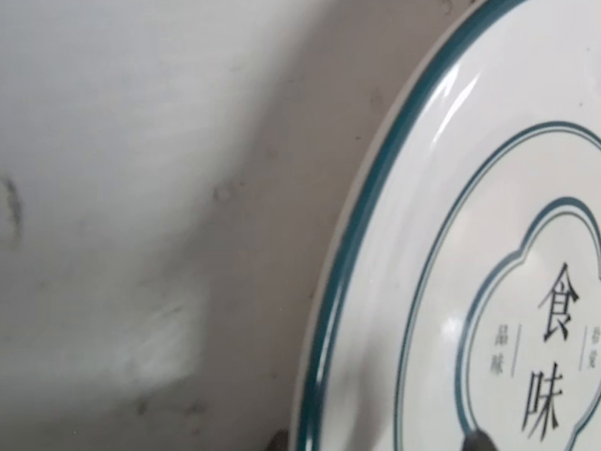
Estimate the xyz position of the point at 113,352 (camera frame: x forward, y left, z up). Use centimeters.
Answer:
(8.4, 2.7, -1.7)

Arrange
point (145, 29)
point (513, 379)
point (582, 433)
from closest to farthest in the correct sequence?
point (145, 29) → point (513, 379) → point (582, 433)

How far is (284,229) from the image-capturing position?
0.09m

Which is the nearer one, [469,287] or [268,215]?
[268,215]

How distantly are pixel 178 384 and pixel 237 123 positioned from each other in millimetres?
40

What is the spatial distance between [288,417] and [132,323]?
36 mm

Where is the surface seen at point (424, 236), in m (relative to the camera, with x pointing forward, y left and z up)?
(0.113, -0.028, -0.002)

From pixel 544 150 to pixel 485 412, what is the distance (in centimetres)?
6.7

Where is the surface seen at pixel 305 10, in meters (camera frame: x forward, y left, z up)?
(0.086, -0.001, 0.034)

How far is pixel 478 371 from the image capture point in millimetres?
135

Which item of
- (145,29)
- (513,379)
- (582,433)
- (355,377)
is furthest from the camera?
(582,433)

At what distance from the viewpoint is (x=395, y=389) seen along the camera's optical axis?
0.12 metres

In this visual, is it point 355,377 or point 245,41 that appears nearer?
point 245,41

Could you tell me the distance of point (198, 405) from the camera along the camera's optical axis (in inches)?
3.68

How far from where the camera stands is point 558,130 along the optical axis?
0.13m

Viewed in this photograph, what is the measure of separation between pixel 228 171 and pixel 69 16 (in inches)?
1.17

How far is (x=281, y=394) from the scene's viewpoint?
0.10m

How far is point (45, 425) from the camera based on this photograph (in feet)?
0.27

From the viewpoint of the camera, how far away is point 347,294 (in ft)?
0.30

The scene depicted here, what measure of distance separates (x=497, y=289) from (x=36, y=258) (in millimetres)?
104

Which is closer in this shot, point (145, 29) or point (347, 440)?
point (145, 29)

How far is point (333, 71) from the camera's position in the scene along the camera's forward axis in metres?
0.09

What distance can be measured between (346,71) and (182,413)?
0.199ft
